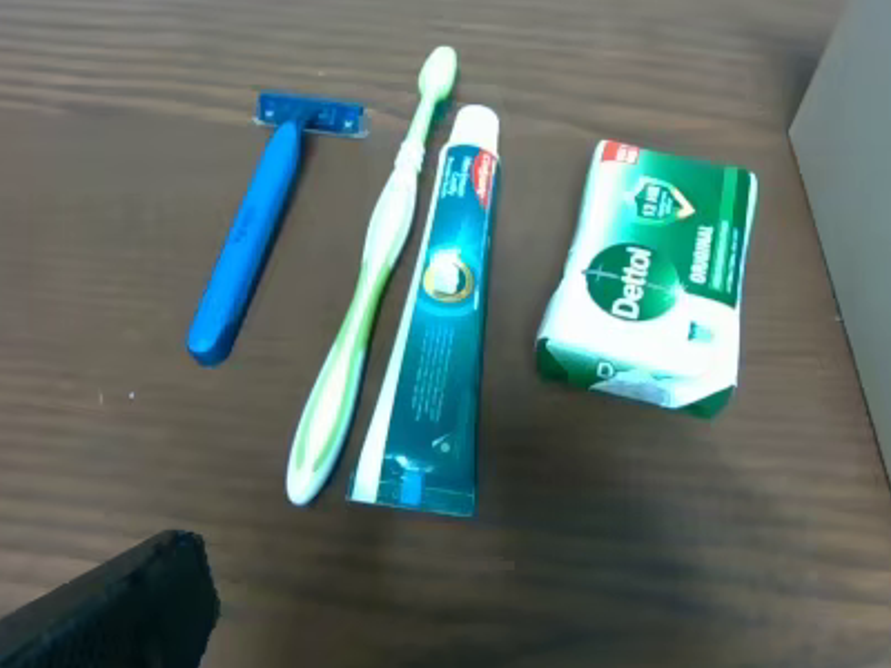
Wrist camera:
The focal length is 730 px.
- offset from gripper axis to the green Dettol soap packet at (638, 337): 28 millimeters right / 24 millimeters down
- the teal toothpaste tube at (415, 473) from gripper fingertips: 107 millimeters
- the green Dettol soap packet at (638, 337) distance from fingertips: 114 millimeters
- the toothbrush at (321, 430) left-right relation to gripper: left
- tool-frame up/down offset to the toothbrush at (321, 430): 47 millimeters down
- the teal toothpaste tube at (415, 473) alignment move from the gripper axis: 33 millimeters left / 55 millimeters down
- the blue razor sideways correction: 91 millimeters left
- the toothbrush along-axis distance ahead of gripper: 95 millimeters
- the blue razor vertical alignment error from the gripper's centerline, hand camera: 18 millimeters up
